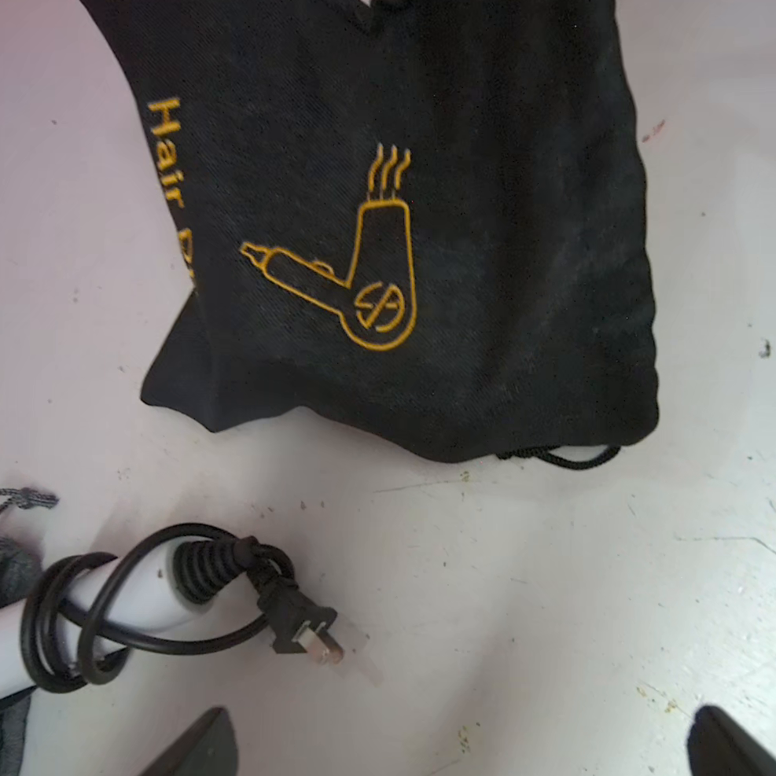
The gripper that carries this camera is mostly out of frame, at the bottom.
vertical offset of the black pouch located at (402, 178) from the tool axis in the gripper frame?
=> 0.08 metres up.
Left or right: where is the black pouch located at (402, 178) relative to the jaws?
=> Left.
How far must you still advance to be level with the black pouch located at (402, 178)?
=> About 0.14 metres.
